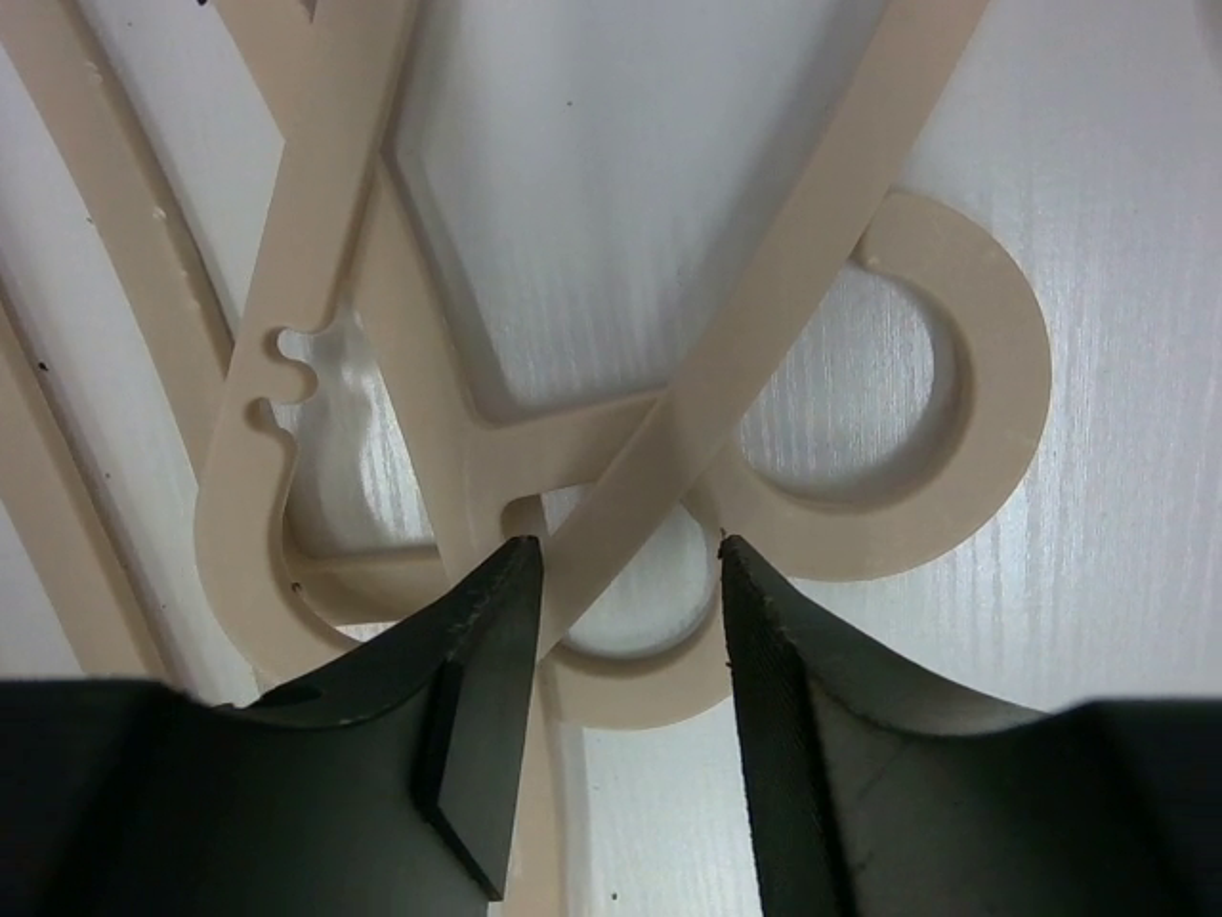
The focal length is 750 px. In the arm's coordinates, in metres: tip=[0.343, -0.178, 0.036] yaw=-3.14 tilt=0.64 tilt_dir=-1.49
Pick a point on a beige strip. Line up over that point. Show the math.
Beige strip: pixel (44, 491)
Spot straight below the gripper: (628, 540)
Gap right in the picture ≈ -0.138 m
Gap up in the picture ≈ 0.007 m
Picture right, in the arm's axes = (cos(yaw), sin(yaw)) = (cos(-3.14), sin(-3.14)) = (-1.000, -0.002)
Picture up, in the arm's axes = (-sin(yaw), cos(yaw)) = (0.002, -1.000)
Move = gap right × picture right + gap up × picture up = -0.138 × (-1.000, -0.002) + 0.007 × (0.002, -1.000) = (0.138, -0.007) m
New position = tip + move = (0.343, -0.178) + (0.138, -0.007) = (0.481, -0.185) m
Distance to move = √(0.138² + (-0.007)²) = 0.138 m
Lined up before the move (within 0.02 m)? 0.138 ≥ 0.02, so no
